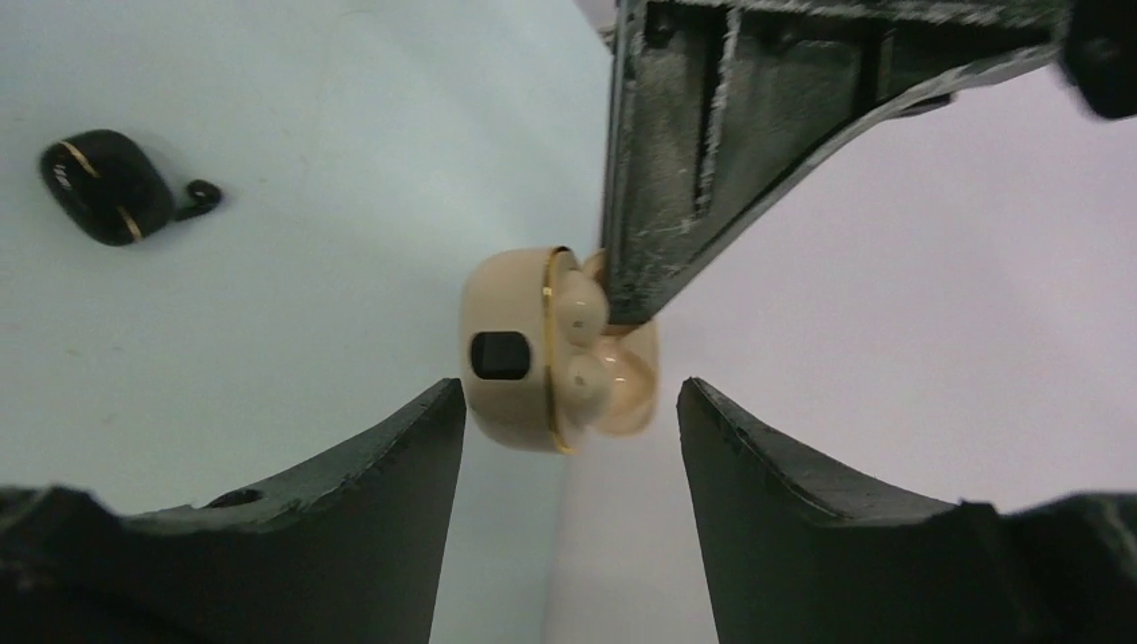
The span of the case @ (x=512, y=369) from edge to edge is 5.4 cm.
In camera coordinates, the case @ (x=512, y=369) has a depth of 14.2 cm.
